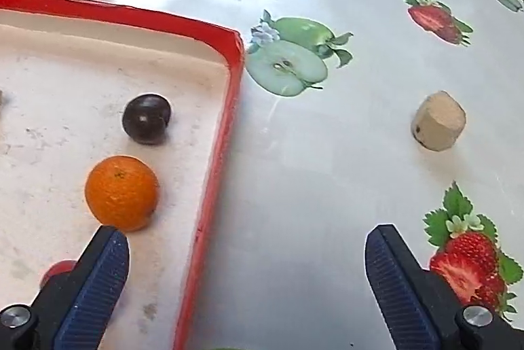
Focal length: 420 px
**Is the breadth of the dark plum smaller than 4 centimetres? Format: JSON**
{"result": true}

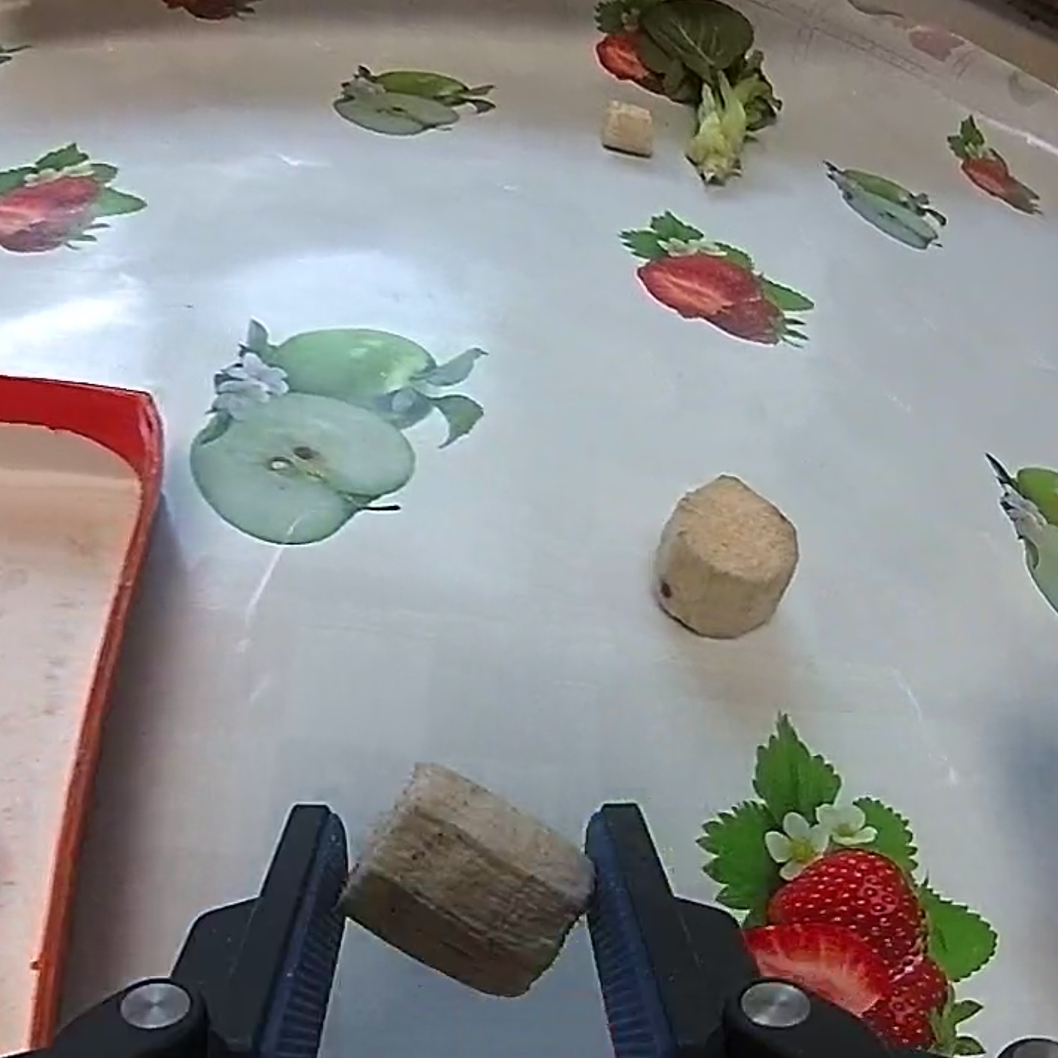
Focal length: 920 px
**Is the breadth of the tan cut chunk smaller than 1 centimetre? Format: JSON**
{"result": false}

